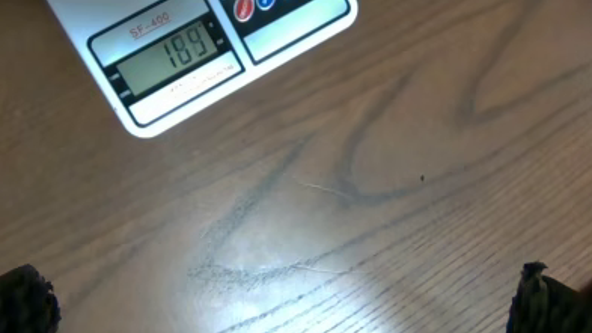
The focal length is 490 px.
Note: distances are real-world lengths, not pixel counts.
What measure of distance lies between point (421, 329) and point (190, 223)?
167 millimetres

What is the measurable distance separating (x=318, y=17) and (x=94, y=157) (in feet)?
0.500

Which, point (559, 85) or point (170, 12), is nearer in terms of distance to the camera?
point (170, 12)

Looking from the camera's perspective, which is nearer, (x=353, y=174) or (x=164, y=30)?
(x=164, y=30)

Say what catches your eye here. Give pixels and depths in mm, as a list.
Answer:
- scale (253, 24): 271 mm
- display (170, 47): 263 mm

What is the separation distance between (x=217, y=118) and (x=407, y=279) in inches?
6.34

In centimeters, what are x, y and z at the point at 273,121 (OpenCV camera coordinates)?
(-1.4, -2.8, 29.7)

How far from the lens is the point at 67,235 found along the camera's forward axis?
27.9 cm

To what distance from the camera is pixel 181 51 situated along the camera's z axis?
10.46 inches

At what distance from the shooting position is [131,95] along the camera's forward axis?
261 millimetres

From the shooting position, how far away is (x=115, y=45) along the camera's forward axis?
0.254 m

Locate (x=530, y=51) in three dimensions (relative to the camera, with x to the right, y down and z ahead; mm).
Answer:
(160, -78, 330)

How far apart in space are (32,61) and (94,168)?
68mm

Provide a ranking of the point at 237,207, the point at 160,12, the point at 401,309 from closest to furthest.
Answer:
the point at 160,12, the point at 237,207, the point at 401,309

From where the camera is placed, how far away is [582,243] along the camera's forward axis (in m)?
0.352

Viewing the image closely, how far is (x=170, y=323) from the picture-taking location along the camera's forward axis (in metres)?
0.296

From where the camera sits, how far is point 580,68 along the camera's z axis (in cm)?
34.0

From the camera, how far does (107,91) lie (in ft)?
0.846
